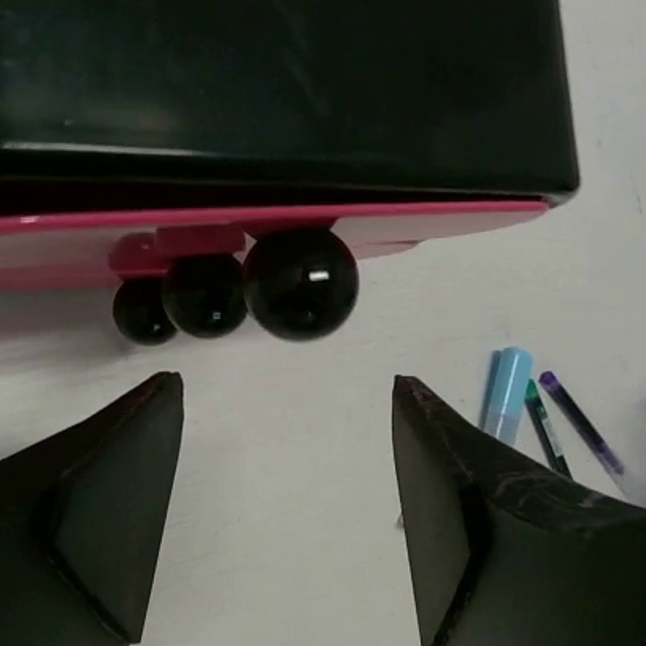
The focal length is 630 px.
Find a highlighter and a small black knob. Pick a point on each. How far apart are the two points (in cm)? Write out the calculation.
Highlighter: at (515, 364), depth: about 40.6 cm
Small black knob: at (299, 272), depth: about 15.0 cm
Difference in the image plane: about 14.4 cm
Depth difference = 40.6 - 15.0 = 25.6 cm
Total distance = sqrt(difference in the image plane^2 + depth difference^2) = sqrt(14.4^2 + 25.6^2) = 29.4 cm
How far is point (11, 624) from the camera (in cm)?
6.7
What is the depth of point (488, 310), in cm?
41.9
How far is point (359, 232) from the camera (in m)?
0.173
